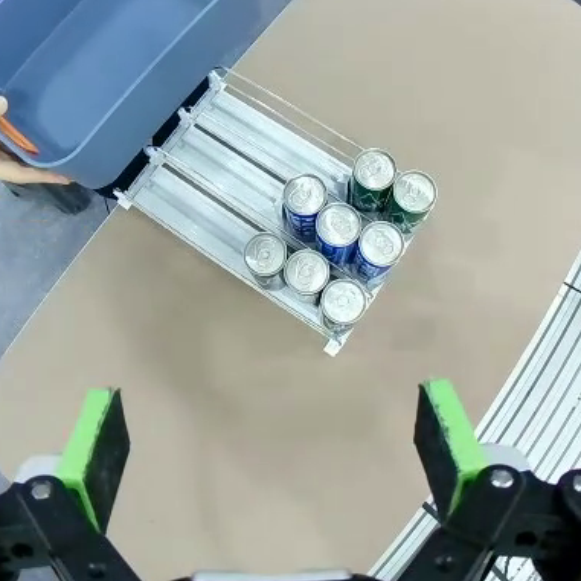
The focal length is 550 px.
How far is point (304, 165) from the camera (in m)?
0.779
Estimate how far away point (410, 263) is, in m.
0.737
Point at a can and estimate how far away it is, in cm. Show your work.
Pixel: (339, 243)
Edges: (316, 234), (359, 234)
Apparent size = 359 − 316 = 43 px
True size ≈ 4.8 cm
Depth = focal length × true size ÷ apparent size = 550 × 4.8 ÷ 43 = 61.4 cm
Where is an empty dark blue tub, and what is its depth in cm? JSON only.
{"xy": [95, 23], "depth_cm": 57.8}
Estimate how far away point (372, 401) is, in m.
0.692
